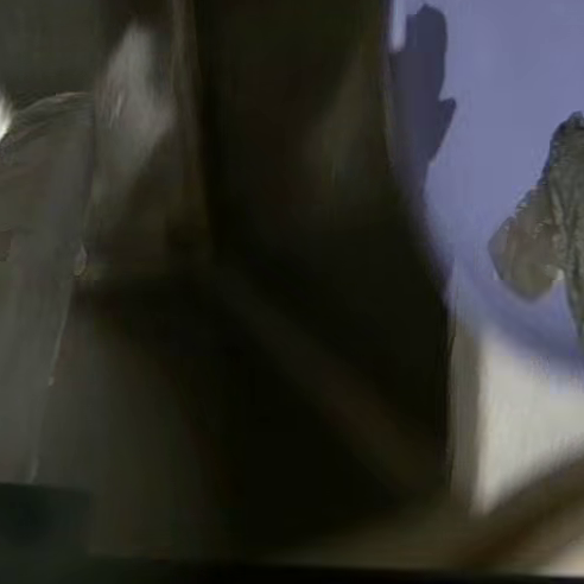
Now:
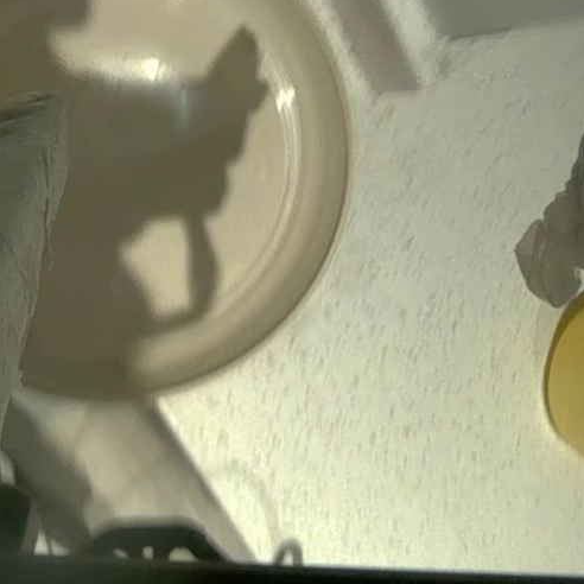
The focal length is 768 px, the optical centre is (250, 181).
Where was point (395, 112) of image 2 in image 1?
out of view
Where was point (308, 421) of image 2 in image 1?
out of view
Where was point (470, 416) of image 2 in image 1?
out of view
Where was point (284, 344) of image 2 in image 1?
out of view
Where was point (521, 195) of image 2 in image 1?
out of view
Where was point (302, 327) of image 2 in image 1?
out of view
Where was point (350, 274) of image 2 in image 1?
out of view
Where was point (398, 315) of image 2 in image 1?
out of view
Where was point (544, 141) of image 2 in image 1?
out of view
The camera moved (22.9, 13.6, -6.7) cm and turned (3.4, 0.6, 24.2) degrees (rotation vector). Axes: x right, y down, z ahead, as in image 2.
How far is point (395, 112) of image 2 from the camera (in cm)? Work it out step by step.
Same point in image 1: out of view, so can't triangulate
Depth by eye ~ 40.2 cm
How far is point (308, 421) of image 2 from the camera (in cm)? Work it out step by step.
Same point in image 1: out of view, so can't triangulate
Depth by eye ~ 37.9 cm
